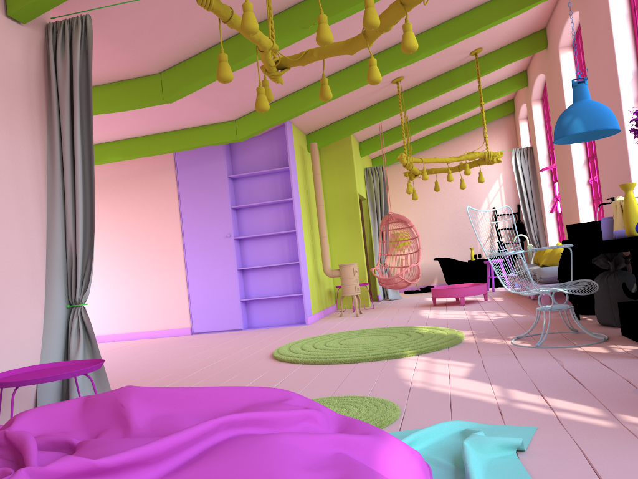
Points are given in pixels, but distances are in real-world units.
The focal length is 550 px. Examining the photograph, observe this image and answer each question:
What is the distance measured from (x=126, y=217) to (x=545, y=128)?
7705 millimetres

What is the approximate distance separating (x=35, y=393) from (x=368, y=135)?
8.57 metres

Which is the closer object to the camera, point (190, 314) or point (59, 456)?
point (59, 456)

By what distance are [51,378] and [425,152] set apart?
37.6ft

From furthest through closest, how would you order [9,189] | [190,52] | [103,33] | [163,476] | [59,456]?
1. [190,52]
2. [103,33]
3. [9,189]
4. [59,456]
5. [163,476]

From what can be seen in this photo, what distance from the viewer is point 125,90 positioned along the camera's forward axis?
18.4 ft

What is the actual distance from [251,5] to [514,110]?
35.3 feet

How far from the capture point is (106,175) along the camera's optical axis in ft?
29.0

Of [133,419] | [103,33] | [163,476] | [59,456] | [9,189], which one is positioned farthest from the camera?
[103,33]

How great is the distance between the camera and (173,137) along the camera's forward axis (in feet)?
25.3

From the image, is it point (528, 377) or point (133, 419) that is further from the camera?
point (528, 377)

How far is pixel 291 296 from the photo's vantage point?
8.38 metres

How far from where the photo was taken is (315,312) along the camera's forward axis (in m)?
8.62

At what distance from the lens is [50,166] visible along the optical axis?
3781 millimetres

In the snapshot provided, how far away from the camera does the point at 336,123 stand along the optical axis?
9264mm

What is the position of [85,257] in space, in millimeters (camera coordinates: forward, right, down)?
(3835, -1620, 79)

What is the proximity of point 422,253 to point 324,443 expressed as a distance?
11.7 metres

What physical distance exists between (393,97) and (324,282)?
328 centimetres

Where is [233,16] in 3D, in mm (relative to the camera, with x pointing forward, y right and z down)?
(3326, -512, -1379)

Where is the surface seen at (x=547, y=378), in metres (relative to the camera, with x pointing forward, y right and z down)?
(3.44, 1.42, 0.82)

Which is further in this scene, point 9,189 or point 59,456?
point 9,189

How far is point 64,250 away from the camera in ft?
12.3

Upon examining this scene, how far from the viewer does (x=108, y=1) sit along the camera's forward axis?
421 cm
